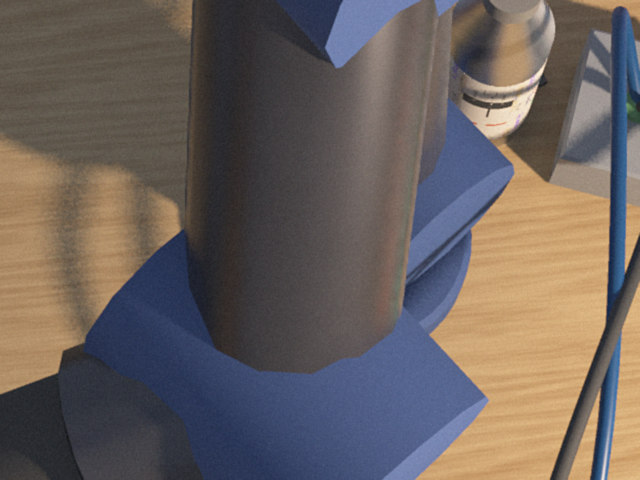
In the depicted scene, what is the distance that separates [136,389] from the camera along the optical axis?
0.581 metres

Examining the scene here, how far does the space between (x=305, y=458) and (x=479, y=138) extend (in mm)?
294

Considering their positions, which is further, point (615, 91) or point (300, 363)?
point (615, 91)

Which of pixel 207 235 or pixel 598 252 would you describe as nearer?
pixel 207 235

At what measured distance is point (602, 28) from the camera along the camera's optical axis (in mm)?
1036

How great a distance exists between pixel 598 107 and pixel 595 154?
0.093ft

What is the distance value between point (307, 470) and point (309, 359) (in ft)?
0.117

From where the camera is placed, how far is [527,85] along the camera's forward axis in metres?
0.930

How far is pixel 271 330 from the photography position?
55.2 centimetres

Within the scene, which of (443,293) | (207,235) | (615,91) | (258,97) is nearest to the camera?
(258,97)

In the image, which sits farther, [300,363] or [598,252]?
[598,252]

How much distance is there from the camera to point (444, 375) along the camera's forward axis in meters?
0.579

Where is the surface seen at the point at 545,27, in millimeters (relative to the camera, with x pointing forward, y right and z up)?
(897, 117, 111)

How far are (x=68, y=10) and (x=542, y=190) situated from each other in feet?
0.991

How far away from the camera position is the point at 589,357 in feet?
3.202

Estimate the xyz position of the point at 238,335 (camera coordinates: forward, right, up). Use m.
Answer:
(0.558, -0.026, -0.031)

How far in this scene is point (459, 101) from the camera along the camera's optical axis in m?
0.958

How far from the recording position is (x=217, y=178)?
1.750ft

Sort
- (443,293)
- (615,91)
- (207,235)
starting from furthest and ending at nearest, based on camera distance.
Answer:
(443,293), (615,91), (207,235)

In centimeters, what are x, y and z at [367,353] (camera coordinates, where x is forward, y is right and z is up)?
(56.8, 1.6, -3.7)

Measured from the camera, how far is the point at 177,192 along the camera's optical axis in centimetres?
100.1

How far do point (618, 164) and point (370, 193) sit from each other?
313mm

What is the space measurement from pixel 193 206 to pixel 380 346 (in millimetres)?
79
